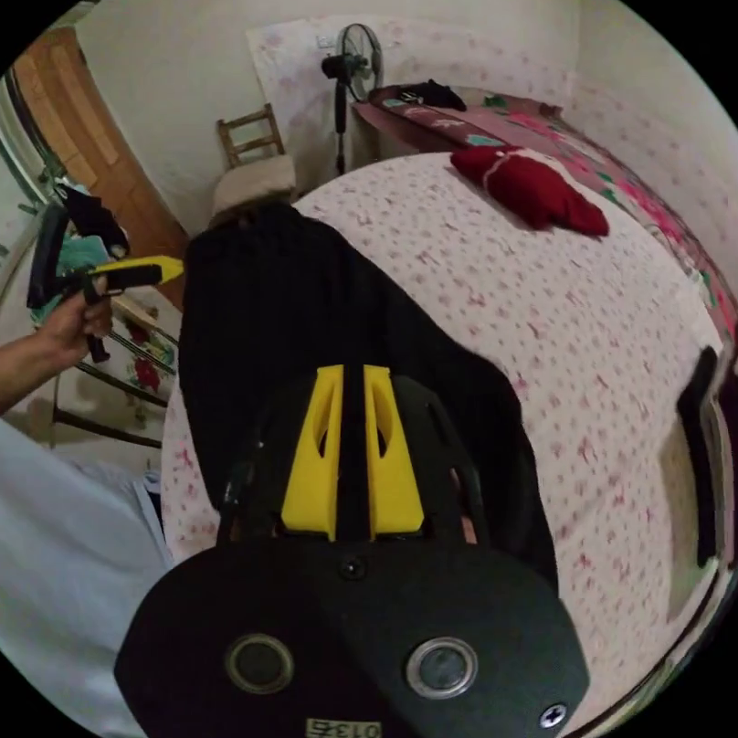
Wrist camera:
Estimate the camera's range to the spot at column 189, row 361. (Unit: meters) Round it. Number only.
0.28
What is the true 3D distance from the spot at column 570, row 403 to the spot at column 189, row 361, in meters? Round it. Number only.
0.50
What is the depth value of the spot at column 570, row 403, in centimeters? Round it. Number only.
27
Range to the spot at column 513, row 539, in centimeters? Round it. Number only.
20
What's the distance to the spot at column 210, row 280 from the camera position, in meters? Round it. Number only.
0.32
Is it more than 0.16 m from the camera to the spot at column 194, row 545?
yep
